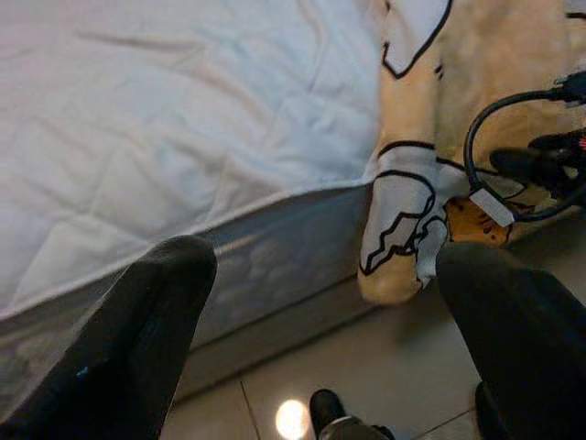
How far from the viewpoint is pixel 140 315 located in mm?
64

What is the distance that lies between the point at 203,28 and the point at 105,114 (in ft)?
0.501

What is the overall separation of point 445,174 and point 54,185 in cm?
39.7

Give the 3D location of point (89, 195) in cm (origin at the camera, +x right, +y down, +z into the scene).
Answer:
(-19.3, -2.4, 34.5)

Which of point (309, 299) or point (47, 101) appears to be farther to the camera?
point (309, 299)

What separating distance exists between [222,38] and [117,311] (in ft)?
1.379

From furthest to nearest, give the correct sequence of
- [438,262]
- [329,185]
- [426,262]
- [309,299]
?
[309,299] > [426,262] > [329,185] > [438,262]

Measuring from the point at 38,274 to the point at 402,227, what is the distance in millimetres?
354

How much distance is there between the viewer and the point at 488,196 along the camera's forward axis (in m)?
0.265

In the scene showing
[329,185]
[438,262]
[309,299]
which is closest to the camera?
[438,262]

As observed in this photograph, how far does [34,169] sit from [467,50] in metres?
0.440

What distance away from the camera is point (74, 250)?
0.336 meters

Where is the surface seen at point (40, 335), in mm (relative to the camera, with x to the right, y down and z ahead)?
(-258, 115, 373)

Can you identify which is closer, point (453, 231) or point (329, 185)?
point (329, 185)

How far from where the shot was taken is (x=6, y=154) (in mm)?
364

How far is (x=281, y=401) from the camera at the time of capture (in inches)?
29.05

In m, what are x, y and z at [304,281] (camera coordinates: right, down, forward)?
(0.011, 0.085, 0.520)

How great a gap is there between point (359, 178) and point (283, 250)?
12.8 cm

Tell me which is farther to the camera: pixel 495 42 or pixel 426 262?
pixel 426 262

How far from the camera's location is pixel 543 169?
31.5 cm

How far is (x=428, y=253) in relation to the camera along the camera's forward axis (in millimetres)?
444

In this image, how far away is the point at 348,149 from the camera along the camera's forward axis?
366 mm

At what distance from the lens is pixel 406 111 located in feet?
1.196
